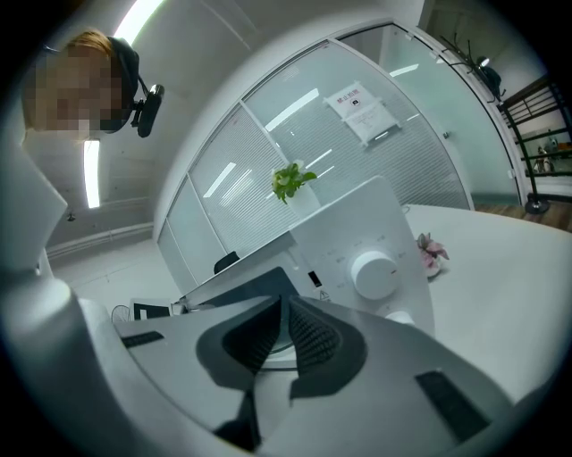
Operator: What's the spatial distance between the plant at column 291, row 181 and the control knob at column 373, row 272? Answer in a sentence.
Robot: The straight-line distance between the plant at column 291, row 181 and the control knob at column 373, row 272 is 23.7 cm.
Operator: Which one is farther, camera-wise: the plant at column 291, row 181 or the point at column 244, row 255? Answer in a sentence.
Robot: Ranking the plant at column 291, row 181 and the point at column 244, row 255 by depth, the farther comes out as the point at column 244, row 255.
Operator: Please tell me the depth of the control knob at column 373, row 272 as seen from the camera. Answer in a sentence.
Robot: The control knob at column 373, row 272 has a depth from the camera of 9.1 cm.
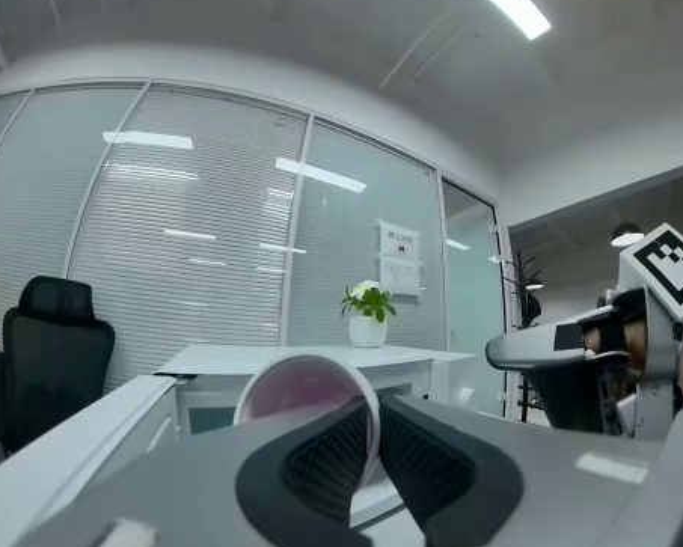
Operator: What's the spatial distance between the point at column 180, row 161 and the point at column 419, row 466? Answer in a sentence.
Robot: The straight-line distance between the point at column 180, row 161 and the point at column 419, row 466 is 140.4 cm.
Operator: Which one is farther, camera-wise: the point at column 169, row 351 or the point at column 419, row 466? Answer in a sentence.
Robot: Ranking the point at column 169, row 351 and the point at column 419, row 466 by depth, the farther comes out as the point at column 169, row 351.
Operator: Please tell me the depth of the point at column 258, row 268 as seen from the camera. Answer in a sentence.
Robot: The point at column 258, row 268 has a depth from the camera of 105.9 cm.
